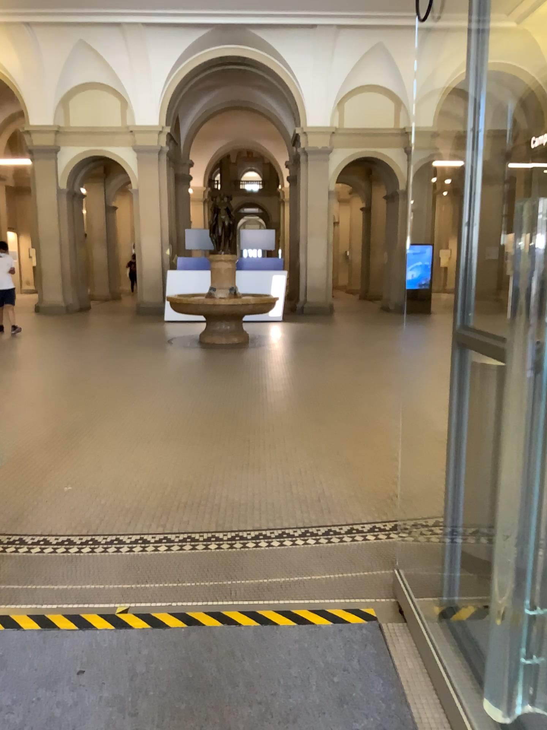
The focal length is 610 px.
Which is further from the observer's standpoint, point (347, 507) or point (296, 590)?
point (347, 507)

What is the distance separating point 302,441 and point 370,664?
2.63 meters

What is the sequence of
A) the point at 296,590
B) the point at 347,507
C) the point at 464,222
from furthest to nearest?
the point at 347,507 > the point at 296,590 > the point at 464,222

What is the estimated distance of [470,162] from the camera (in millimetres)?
2152

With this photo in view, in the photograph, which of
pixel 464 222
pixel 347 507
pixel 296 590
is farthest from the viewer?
pixel 347 507

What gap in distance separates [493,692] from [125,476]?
2.86m

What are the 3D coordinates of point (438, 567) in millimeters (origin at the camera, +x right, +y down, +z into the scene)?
(758, 944, 2832)

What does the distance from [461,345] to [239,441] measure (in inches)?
109

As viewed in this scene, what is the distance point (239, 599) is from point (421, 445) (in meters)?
2.49

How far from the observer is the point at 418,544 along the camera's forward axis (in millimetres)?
3078

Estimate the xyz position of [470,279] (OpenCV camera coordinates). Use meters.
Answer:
(0.71, -0.30, 2.24)

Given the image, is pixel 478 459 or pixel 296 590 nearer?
pixel 296 590

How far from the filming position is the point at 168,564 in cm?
288

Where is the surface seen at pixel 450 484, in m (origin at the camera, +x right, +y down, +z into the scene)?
(0.70, 0.48, 2.44)

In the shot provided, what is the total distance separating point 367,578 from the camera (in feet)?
9.00

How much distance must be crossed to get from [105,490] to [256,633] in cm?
173

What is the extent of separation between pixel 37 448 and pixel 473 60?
381 centimetres

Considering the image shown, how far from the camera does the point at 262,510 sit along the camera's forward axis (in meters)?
3.49

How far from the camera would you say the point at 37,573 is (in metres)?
2.81

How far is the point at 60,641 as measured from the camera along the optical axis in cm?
230

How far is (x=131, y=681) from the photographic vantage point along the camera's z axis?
6.84 ft

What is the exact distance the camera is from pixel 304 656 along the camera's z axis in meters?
2.21
